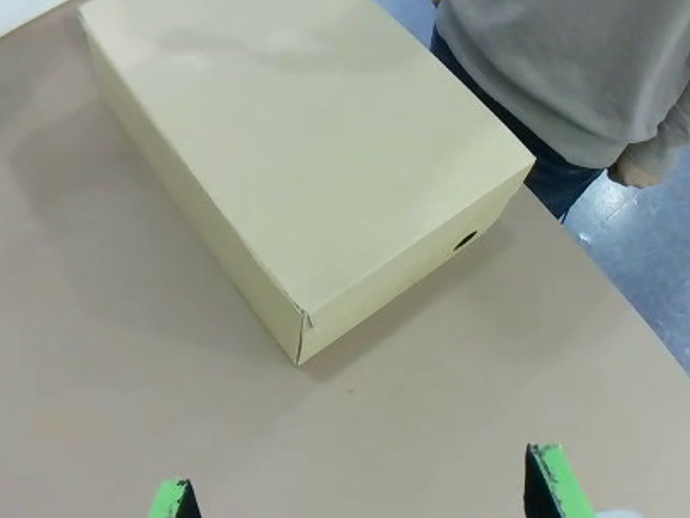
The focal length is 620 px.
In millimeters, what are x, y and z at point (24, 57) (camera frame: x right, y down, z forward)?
(-340, -215, 579)

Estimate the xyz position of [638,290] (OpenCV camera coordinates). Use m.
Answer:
(0.722, 0.076, 1.420)

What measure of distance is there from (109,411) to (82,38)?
1.270ft

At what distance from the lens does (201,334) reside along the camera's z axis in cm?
46.5

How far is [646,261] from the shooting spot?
145.0 cm

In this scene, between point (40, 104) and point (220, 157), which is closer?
point (220, 157)

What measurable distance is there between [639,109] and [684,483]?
0.326 m

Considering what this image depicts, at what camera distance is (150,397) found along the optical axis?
44.7 cm

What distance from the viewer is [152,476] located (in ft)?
1.391

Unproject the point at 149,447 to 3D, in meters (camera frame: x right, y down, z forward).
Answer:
(-0.145, 0.139, 0.432)

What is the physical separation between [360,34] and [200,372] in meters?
0.277

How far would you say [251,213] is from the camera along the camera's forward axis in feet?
1.246

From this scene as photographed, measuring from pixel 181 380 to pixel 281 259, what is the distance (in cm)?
15.0

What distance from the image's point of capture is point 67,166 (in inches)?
20.67

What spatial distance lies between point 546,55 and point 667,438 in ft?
1.181

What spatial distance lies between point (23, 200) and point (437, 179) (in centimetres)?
37.1

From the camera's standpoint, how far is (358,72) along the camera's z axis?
42.2 cm

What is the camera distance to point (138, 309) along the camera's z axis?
0.474m

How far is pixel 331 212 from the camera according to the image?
0.378m

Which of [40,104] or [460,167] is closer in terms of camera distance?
[460,167]
